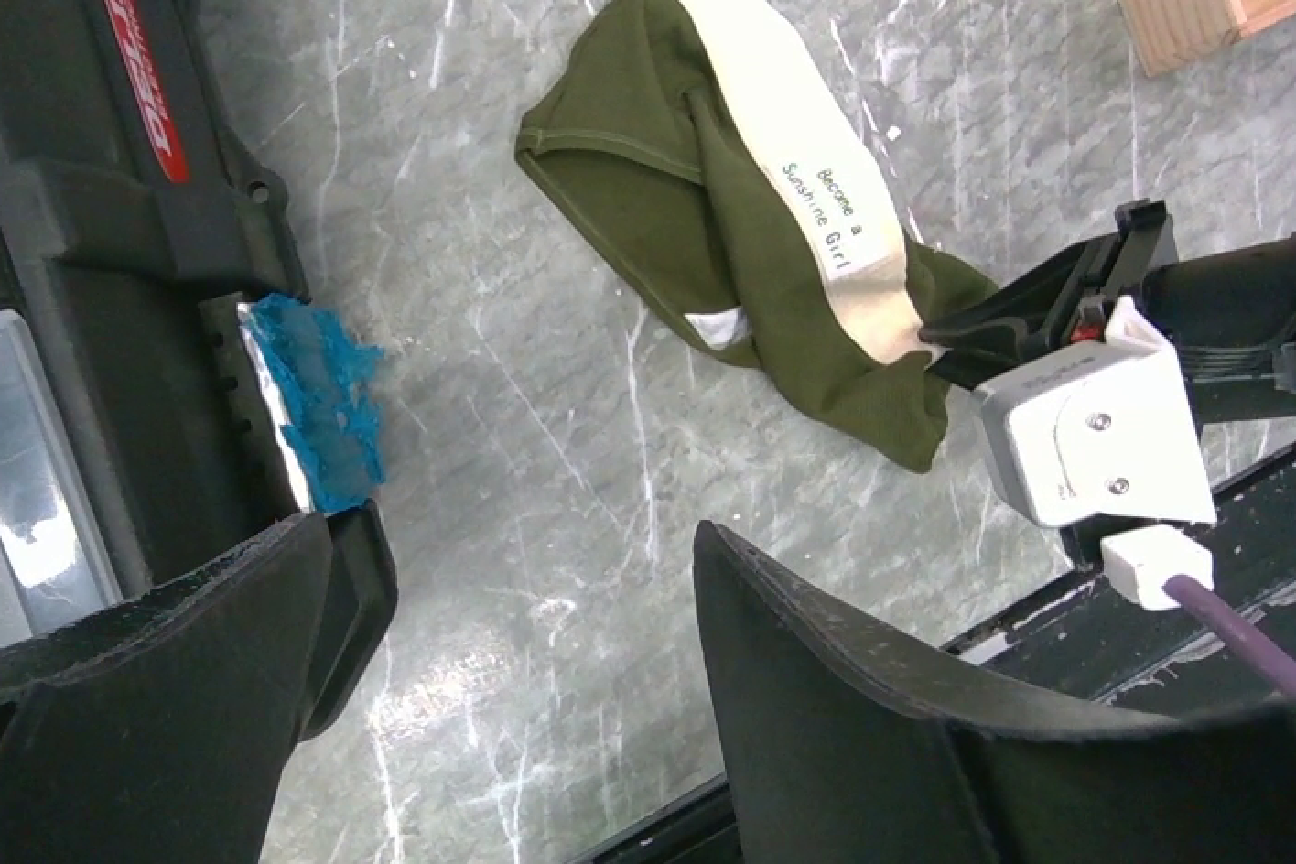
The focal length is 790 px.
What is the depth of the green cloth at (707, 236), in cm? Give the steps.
Physical size ≈ 22.2 cm
Opposite edges: (575, 48), (846, 432)
Size in pixels = √((846 − 575)² + (432 − 48)²) = 470 px
Distance from the camera = focal length × physical size / size in pixels = 790 × 22.2 / 470 = 37.3 cm
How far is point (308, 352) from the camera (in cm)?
24.1
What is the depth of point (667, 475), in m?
0.391
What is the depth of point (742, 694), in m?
0.113
